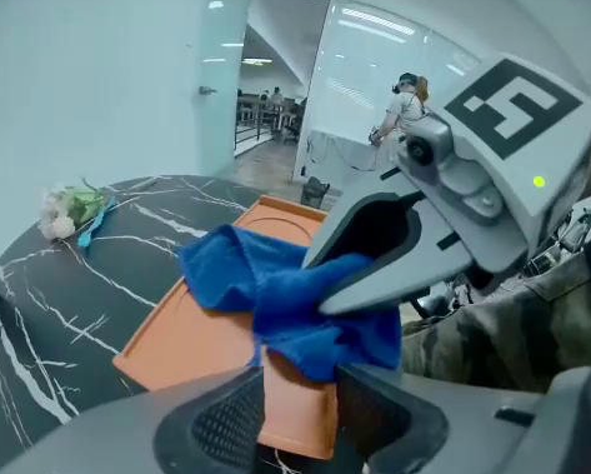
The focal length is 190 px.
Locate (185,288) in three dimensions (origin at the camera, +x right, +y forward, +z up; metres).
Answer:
(-0.088, 0.135, -0.039)

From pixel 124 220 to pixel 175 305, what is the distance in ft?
1.053

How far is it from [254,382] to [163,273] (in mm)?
216

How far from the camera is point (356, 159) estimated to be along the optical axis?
1961 millimetres

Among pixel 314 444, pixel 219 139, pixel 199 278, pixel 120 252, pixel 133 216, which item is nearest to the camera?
pixel 314 444

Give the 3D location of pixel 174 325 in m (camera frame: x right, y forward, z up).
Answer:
(-0.085, 0.108, -0.059)

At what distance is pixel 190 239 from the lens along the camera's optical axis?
288 millimetres

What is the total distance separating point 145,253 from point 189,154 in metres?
1.790

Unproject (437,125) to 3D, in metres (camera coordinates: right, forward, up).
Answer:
(0.073, 0.081, 0.061)

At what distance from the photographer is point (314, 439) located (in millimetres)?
77

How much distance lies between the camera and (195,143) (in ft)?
5.492

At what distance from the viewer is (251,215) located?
236 mm

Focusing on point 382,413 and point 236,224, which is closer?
point 382,413

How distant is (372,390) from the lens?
0.204ft

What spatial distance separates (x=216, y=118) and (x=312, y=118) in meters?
1.121

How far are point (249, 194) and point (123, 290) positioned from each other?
32.9cm

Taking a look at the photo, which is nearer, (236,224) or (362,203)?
(362,203)

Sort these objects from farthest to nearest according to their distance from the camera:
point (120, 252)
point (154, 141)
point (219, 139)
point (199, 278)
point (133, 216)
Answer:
point (219, 139) > point (154, 141) > point (133, 216) > point (120, 252) > point (199, 278)

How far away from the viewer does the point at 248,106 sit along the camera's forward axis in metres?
3.908

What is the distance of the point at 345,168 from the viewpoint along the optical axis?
2.035 metres

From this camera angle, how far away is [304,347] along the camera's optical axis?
101mm

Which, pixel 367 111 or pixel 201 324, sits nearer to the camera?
pixel 201 324

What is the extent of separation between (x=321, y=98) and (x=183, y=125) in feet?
5.240
